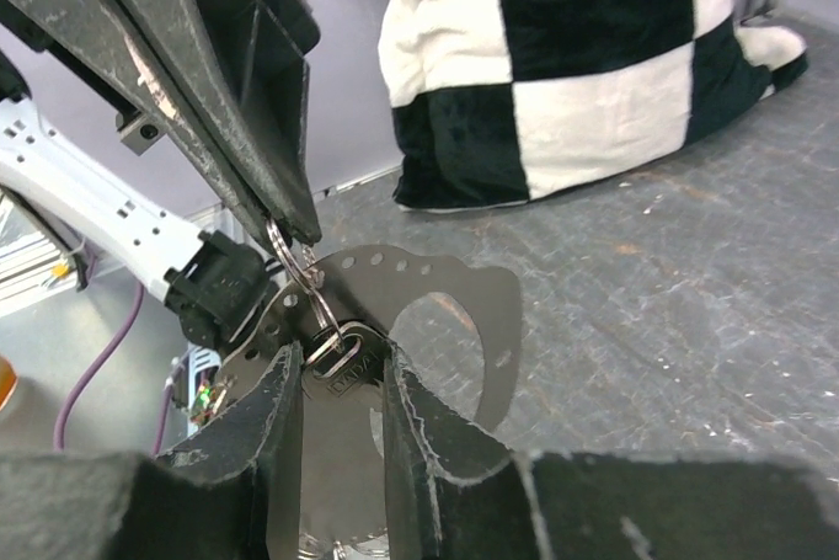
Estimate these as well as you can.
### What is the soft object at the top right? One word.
Pillow

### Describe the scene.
A gripper's dark, worn fingers hold a flat grey piece with cutouts and a row of small holes, with metal rings attached to it. Another dark gripper and a white robot arm reach in from the upper left. A black and white checked pillow rests on a mottled grey surface behind them.

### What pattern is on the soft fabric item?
Black and white checks

